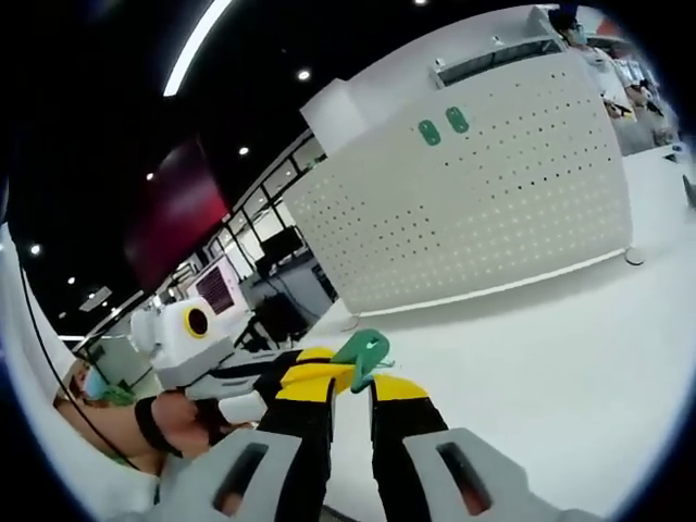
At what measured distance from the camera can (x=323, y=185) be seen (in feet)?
1.51

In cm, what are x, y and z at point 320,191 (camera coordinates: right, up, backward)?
(-6.7, 16.4, -47.0)

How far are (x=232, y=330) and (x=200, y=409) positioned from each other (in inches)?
25.78

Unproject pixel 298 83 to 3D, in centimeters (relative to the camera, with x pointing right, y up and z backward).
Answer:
(-70.3, 246.7, -225.6)

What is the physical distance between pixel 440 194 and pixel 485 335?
245mm

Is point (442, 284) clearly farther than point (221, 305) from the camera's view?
No

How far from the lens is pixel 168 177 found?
0.55 meters

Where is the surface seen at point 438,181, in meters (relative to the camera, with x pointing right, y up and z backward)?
(0.146, 0.147, -0.346)

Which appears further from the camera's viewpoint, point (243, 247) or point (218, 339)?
point (243, 247)

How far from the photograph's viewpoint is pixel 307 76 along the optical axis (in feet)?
6.10

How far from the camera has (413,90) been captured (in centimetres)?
199.9

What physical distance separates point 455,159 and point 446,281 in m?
0.23

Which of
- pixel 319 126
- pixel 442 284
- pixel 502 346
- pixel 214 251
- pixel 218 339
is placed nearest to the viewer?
pixel 218 339

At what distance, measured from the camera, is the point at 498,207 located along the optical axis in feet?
1.03

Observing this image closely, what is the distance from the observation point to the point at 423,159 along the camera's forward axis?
339 mm

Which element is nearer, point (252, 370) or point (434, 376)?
point (252, 370)

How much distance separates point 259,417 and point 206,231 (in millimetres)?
660

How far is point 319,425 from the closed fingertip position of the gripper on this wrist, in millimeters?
72

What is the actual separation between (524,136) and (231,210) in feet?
2.36

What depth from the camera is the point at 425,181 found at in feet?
1.17

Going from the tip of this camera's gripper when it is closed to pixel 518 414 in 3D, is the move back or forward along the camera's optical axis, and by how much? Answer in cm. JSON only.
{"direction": "forward", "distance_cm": 3.8}

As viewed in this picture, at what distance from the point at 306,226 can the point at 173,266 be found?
55.2 cm

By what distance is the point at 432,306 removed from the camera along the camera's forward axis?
0.47 meters

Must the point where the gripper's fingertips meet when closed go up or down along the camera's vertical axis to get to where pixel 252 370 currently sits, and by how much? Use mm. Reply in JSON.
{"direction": "down", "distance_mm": 24}

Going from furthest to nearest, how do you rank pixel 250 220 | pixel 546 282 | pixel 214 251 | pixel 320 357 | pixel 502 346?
pixel 214 251 → pixel 250 220 → pixel 546 282 → pixel 502 346 → pixel 320 357

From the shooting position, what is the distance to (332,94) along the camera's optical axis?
226.3 cm

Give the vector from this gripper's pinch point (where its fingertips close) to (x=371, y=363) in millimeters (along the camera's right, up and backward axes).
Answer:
(1, -1, -1)
